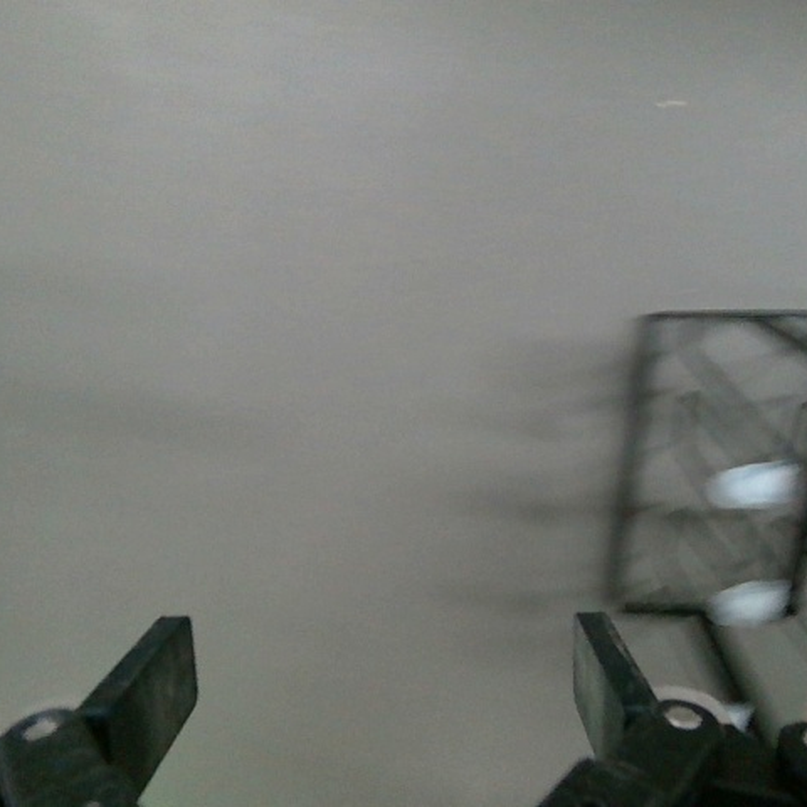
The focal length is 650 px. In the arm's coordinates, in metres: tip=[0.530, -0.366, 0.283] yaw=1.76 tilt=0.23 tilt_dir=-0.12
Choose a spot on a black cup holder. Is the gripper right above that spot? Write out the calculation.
Black cup holder: at (742, 463)
Going straight down, the gripper lands at: (441, 370)
Offset right in the image ≈ 0.209 m
Offset up in the image ≈ -0.069 m
Image right, in the arm's axes = (cos(yaw), sin(yaw)) = (cos(1.76), sin(1.76)) = (-0.188, 0.982)
Image up, in the arm's axes = (-sin(yaw), cos(yaw)) = (-0.982, -0.188)
Move = offset right × image right + offset up × image up = 0.209 × (-0.188, 0.982) + (-0.069) × (-0.982, -0.188) = (0.028, 0.218) m
New position = tip + move = (0.530, -0.366) + (0.028, 0.218) = (0.558, -0.148) m
Distance to move = √(0.028² + 0.218²) = 0.220 m
Lined up (within 0.02 m)? 0.220 ≥ 0.02, so no
